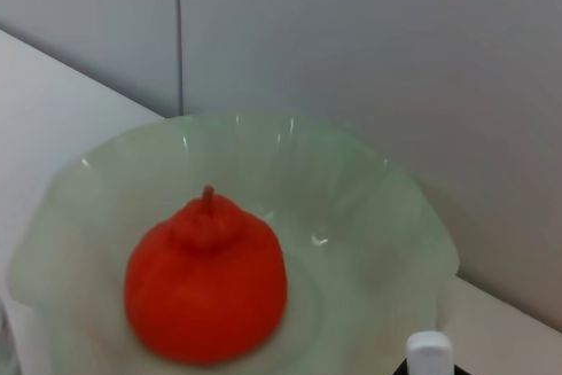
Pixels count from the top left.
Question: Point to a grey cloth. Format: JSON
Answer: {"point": null}

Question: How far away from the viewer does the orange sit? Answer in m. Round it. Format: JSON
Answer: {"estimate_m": 0.33}

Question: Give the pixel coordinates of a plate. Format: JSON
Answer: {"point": [375, 204]}

